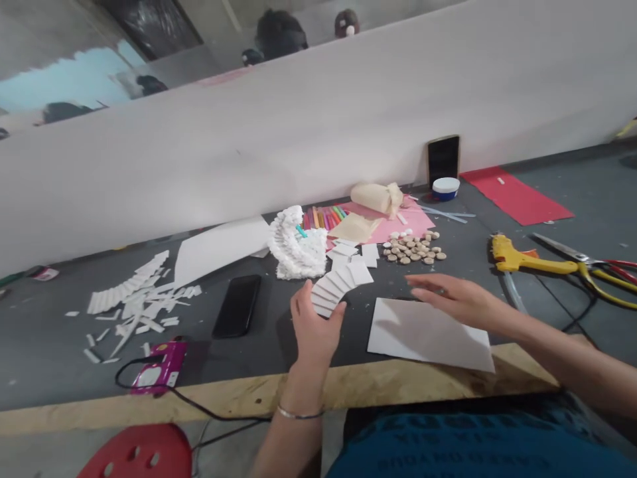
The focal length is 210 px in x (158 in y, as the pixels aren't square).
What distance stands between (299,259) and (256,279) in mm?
132

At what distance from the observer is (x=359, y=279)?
357 millimetres

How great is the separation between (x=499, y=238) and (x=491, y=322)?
0.869ft

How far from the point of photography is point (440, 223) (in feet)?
1.601

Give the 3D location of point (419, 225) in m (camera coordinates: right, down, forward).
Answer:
(0.245, -0.042, 0.499)

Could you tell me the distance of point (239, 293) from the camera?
503 mm

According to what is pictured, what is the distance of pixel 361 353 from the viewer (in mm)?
342

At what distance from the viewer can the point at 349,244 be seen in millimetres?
508

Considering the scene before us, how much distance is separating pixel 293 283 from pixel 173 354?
10.68 inches

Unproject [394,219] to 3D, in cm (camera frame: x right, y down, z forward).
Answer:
(19.6, -6.6, 53.5)

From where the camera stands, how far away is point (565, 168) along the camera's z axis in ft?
1.577

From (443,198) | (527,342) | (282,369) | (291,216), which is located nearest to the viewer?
(527,342)

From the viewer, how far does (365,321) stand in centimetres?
37.9

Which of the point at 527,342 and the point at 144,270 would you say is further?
the point at 144,270

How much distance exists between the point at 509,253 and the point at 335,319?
35.3cm

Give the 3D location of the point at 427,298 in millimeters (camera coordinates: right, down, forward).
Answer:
(148, 107, 276)

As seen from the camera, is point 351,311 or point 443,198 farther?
point 443,198

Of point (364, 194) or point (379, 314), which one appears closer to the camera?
point (379, 314)

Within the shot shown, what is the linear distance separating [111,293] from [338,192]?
71.0 cm

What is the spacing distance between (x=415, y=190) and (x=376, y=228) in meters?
0.215

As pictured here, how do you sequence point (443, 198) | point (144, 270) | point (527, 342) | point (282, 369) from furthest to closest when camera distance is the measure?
point (144, 270)
point (443, 198)
point (282, 369)
point (527, 342)

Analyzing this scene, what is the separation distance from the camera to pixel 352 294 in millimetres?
425

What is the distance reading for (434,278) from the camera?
11.92 inches
